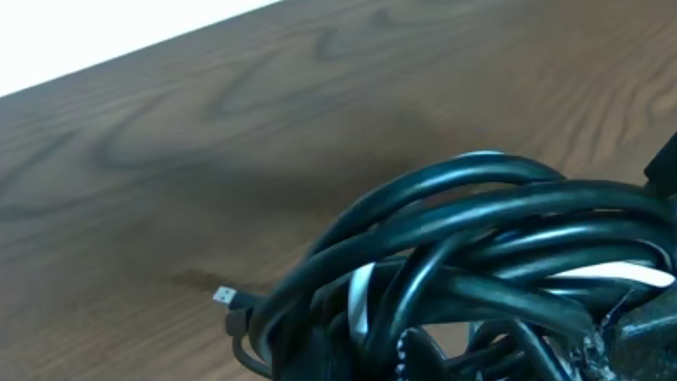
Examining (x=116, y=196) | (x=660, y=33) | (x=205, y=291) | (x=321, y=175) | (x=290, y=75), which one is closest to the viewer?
(x=205, y=291)

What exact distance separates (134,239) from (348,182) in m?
0.182

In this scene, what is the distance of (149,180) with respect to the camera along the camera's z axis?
0.474m

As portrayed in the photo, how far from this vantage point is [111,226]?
0.448 m

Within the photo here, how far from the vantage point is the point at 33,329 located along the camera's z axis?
0.399m

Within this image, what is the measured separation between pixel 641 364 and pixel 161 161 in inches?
17.04

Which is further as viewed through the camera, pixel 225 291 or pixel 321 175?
pixel 321 175

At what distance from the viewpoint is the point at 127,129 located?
19.66 inches

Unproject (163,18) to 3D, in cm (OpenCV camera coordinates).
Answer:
(-16.8, -16.7, 54.4)

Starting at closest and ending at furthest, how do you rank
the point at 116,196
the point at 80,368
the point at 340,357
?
the point at 340,357, the point at 80,368, the point at 116,196

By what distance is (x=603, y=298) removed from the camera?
10.5cm

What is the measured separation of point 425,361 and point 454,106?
514 mm

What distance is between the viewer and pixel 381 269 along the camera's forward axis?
0.339 feet

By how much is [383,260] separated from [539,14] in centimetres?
66.8

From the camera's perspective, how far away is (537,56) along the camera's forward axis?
2.084ft

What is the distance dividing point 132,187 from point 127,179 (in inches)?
0.41

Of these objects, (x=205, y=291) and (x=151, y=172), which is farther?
(x=151, y=172)

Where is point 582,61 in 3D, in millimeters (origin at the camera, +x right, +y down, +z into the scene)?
(289, -152, 642)

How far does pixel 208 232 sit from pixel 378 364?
15.06 inches

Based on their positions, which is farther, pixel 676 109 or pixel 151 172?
pixel 676 109

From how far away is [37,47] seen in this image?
484mm

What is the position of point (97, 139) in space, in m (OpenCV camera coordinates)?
(-0.205, -0.044, 0.489)

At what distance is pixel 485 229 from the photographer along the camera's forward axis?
9.8 centimetres
